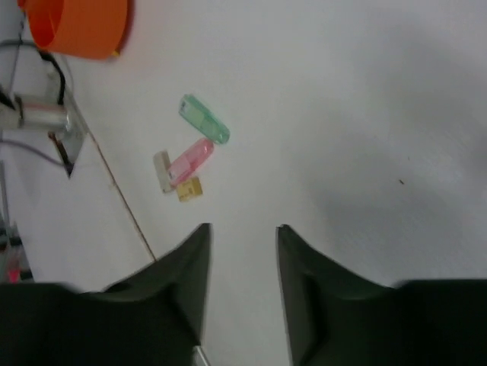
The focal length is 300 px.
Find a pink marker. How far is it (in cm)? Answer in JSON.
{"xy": [183, 167], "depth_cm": 37.0}
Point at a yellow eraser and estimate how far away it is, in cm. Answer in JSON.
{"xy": [188, 190], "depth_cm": 36.8}
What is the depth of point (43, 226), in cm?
72.6
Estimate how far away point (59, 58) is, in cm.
60.6
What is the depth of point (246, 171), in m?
0.323
